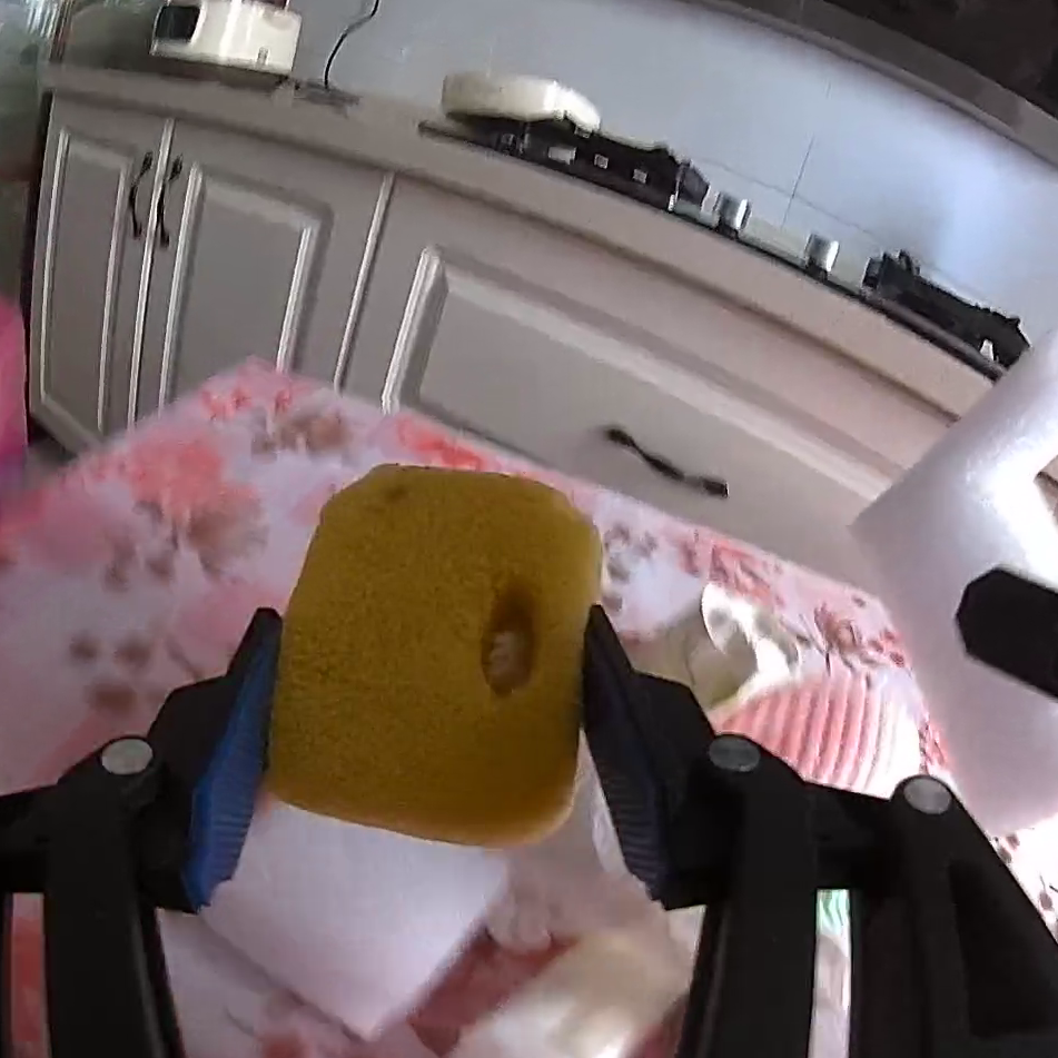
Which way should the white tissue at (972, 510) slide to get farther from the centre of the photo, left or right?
right
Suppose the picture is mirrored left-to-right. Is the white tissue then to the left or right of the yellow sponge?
left
